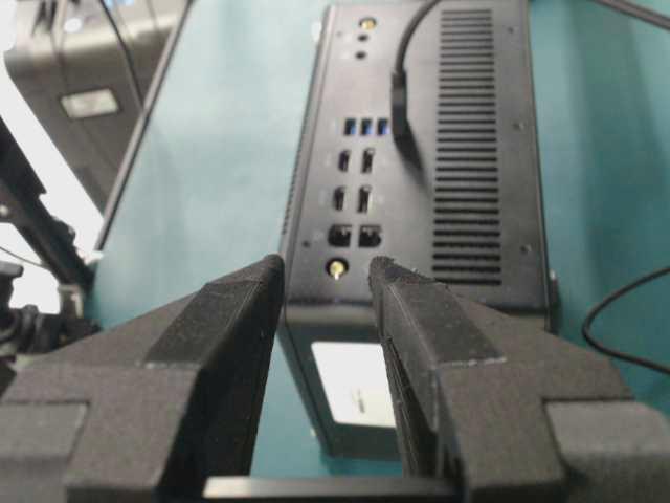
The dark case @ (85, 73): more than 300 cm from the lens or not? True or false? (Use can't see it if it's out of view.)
False.

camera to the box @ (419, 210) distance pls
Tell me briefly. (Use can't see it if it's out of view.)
30.7 cm, roughly.

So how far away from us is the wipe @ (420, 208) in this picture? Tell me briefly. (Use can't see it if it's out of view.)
can't see it

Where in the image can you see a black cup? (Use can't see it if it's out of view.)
can't see it

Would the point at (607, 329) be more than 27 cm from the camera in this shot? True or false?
True.

